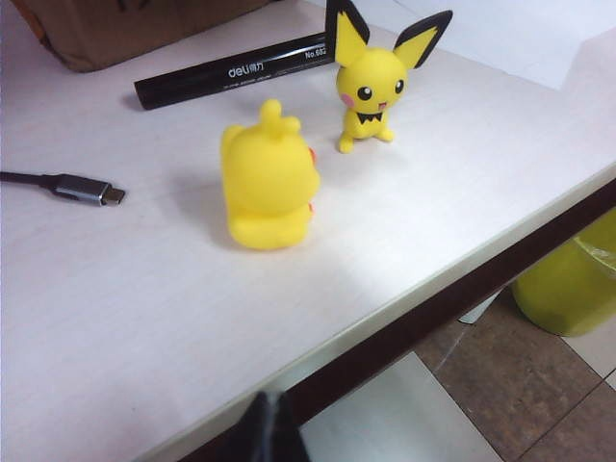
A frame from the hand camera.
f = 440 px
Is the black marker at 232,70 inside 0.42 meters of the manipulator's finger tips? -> yes
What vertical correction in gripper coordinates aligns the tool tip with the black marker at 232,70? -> 0.039 meters up
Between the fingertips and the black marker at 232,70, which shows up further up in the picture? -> the black marker at 232,70
